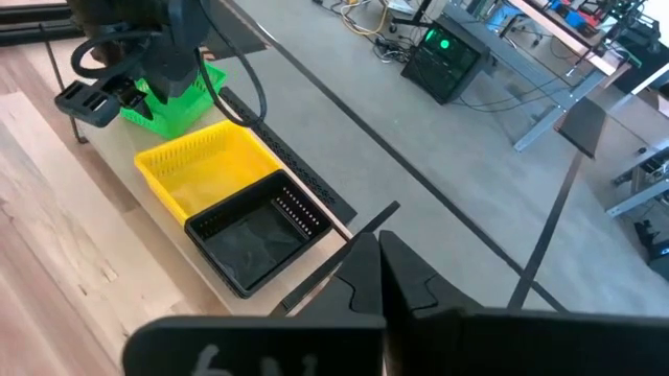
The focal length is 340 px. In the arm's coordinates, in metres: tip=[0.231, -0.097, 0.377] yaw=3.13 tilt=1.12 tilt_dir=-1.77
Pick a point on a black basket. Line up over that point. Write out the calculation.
Black basket: pixel (252, 234)
Spot straight below the gripper: below the picture
Error right in the picture ≈ -0.014 m
Error up in the picture ≈ 0.203 m
Picture right, in the arm's axes = (cos(yaw), sin(yaw)) = (cos(3.13), sin(3.13)) = (-1.000, 0.012)
Picture up, in the arm's axes = (-sin(yaw), cos(yaw)) = (-0.012, -1.000)
Move = error right · picture right + error up · picture up = -0.014 · (-1.000, 0.012) + 0.203 · (-0.012, -1.000) = (0.012, -0.203) m
New position = tip + move = (0.231, -0.097) + (0.012, -0.203) = (0.243, -0.300) m
Distance to move = √(0.012² + (-0.203)²) = 0.203 m
Lined up already (within 0.02 m)? 0.203 ≥ 0.02, so no
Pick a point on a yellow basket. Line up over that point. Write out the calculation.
Yellow basket: pixel (203, 166)
Spot straight below the gripper: below the picture
Error right in the picture ≈ -0.104 m
Error up in the picture ≈ 0.294 m
Picture right, in the arm's axes = (cos(yaw), sin(yaw)) = (cos(3.13), sin(3.13)) = (-1.000, 0.012)
Picture up, in the arm's axes = (-sin(yaw), cos(yaw)) = (-0.012, -1.000)
Move = error right · picture right + error up · picture up = -0.104 · (-1.000, 0.012) + 0.294 · (-0.012, -1.000) = (0.100, -0.295) m
New position = tip + move = (0.231, -0.097) + (0.100, -0.295) = (0.331, -0.392) m
Distance to move = √(0.100² + (-0.295)²) = 0.311 m
Lined up already (within 0.02 m)? 0.311 ≥ 0.02, so no
